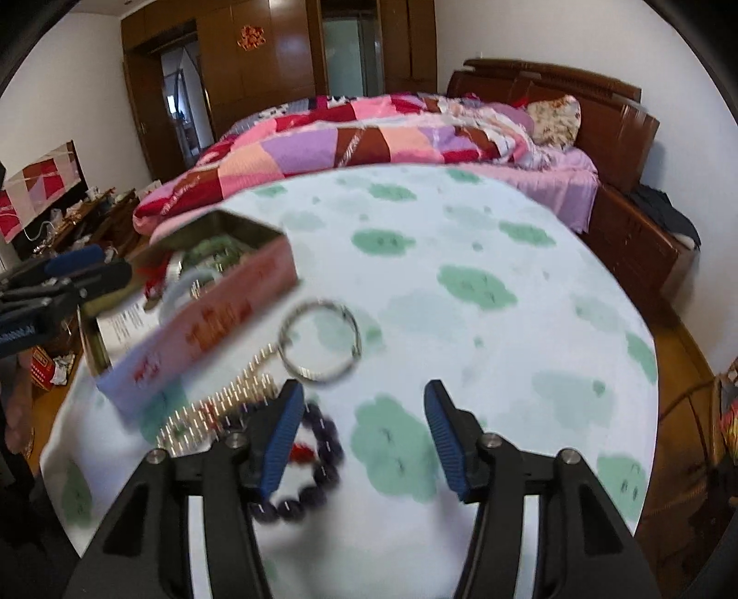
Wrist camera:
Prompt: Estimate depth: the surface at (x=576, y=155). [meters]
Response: It's roughly 0.915 meters from the lens.

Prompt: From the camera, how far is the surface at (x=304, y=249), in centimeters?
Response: Somewhere near 28.5 centimeters.

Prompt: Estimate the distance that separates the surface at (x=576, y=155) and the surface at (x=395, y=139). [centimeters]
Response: Just about 96.3 centimeters.

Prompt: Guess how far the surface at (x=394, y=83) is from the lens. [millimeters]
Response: 2371 millimeters from the camera.

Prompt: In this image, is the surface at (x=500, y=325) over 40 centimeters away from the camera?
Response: no

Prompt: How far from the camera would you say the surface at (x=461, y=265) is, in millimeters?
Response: About 247 millimeters.

